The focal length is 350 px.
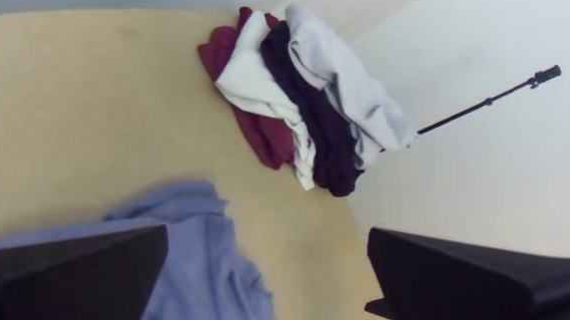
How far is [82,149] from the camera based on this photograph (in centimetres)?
28.9

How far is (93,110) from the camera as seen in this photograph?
12.27 inches

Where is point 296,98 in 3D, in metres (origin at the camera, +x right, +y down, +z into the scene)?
(0.017, -0.088, 0.485)

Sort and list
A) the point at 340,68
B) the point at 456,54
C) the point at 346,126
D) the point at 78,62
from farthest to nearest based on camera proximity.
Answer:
the point at 456,54 → the point at 346,126 → the point at 340,68 → the point at 78,62

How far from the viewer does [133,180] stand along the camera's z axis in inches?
12.77

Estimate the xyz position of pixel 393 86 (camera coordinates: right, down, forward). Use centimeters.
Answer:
(57.6, -38.5, 172.6)

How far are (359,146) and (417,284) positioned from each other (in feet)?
1.489

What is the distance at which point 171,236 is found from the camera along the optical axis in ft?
0.954

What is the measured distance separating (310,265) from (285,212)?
90 mm

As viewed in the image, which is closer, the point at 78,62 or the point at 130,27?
the point at 78,62

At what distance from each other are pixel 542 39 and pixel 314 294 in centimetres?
160.1

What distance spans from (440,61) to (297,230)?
4.692ft

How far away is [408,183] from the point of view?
5.462 feet

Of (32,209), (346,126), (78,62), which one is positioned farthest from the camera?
(346,126)

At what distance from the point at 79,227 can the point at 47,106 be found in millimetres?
123

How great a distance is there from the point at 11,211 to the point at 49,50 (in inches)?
6.89

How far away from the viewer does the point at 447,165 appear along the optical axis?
154.7 centimetres

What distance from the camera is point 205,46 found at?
468 mm

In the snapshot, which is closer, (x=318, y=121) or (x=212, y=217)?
(x=212, y=217)

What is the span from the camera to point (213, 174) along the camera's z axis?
414mm

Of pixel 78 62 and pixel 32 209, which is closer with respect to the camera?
pixel 32 209

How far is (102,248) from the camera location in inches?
2.60

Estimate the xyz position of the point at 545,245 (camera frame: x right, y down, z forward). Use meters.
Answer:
(1.283, 0.428, 1.296)
